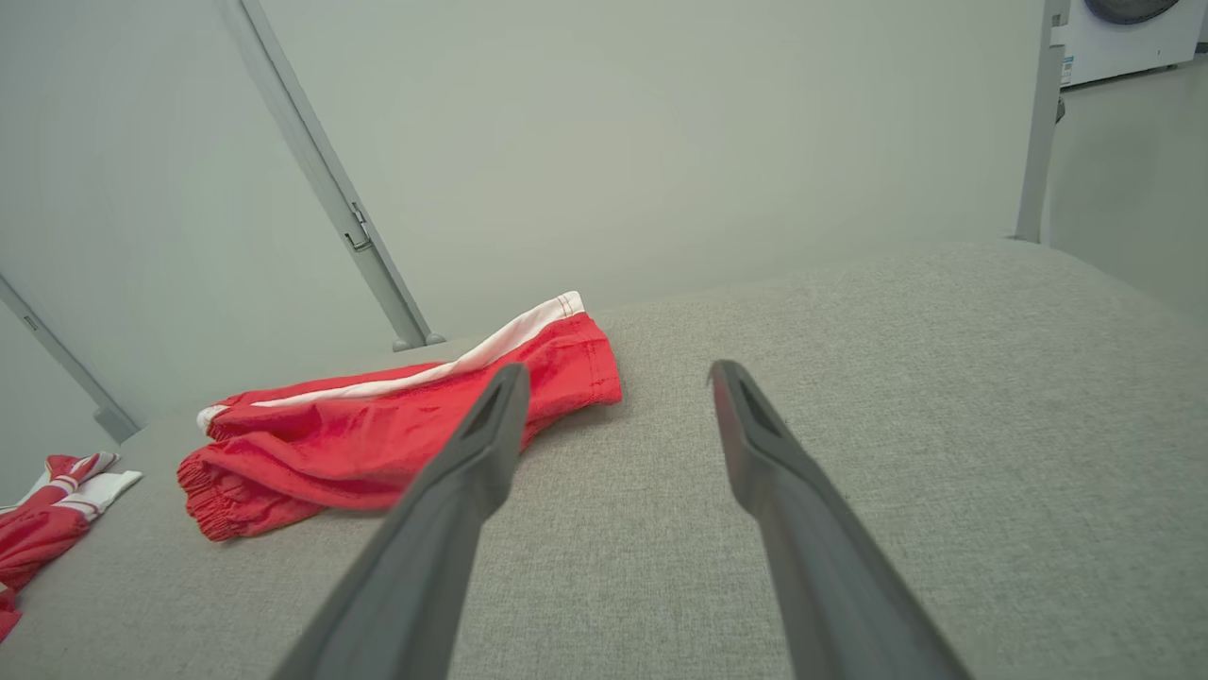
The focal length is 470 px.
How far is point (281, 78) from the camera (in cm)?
64.1
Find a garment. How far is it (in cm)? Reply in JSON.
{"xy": [325, 442], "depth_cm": 28.5}
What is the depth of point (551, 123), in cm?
61.7
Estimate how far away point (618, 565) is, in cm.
20.4
